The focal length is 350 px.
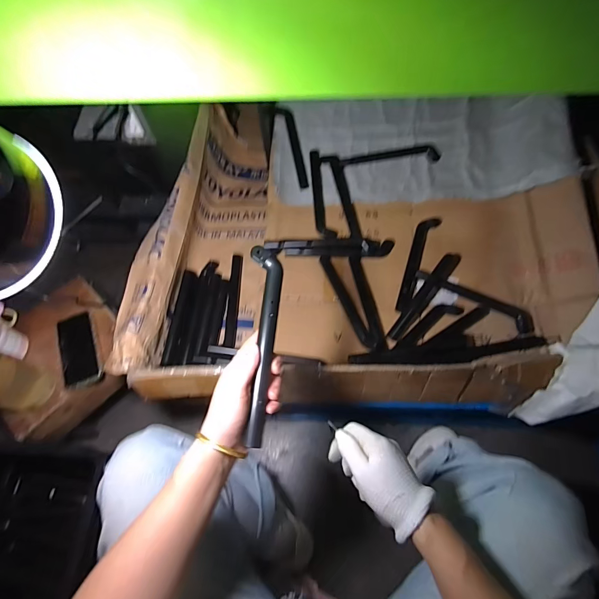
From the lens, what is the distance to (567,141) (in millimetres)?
726

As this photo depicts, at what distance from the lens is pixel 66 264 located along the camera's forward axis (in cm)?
95.8

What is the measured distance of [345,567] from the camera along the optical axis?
0.713m

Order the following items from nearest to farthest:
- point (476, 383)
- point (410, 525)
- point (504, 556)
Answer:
point (410, 525)
point (504, 556)
point (476, 383)

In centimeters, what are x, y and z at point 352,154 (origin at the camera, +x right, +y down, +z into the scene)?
(13.3, -36.6, 89.3)

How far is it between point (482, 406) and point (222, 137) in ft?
2.925

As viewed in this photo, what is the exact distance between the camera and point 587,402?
0.558 m

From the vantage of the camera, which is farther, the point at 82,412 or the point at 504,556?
the point at 82,412

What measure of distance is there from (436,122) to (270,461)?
924 millimetres

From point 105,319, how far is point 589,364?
0.929 metres

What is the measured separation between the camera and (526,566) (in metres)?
0.371

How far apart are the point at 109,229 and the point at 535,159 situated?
3.494 feet

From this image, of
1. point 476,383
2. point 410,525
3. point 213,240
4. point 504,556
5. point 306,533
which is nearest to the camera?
point 410,525

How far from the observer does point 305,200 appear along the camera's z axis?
85.8 cm

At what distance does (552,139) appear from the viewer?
741 mm

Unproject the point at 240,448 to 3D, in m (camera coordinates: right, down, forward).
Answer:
(-0.066, 0.168, 0.398)

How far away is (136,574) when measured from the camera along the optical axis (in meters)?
0.327

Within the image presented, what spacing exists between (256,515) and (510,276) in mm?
691

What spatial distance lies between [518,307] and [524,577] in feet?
1.695

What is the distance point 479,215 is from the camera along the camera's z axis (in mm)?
792

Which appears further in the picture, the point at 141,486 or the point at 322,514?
the point at 322,514

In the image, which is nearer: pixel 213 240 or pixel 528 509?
pixel 528 509

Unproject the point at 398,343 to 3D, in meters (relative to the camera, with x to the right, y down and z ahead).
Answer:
(0.200, 0.088, 0.713)
